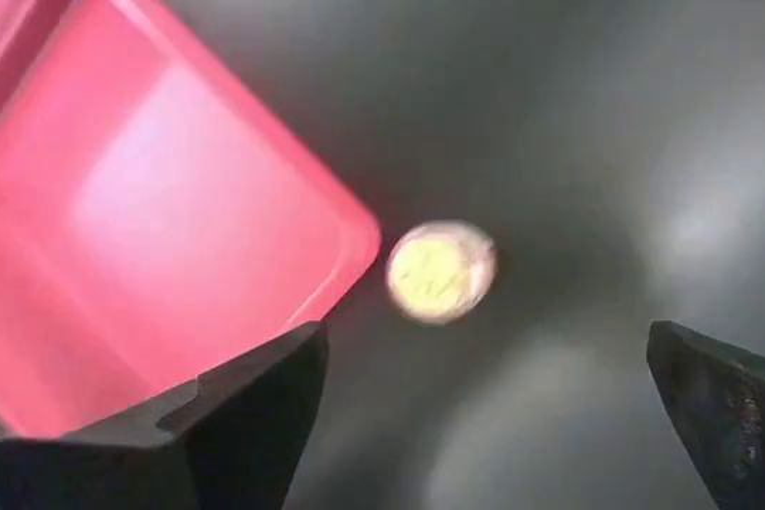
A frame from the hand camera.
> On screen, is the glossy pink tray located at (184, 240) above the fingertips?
yes
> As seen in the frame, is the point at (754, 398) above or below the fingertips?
below
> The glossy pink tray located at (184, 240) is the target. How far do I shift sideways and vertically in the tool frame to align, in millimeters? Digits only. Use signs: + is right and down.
(-161, 23)
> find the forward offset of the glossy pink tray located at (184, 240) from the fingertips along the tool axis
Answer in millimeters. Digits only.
150
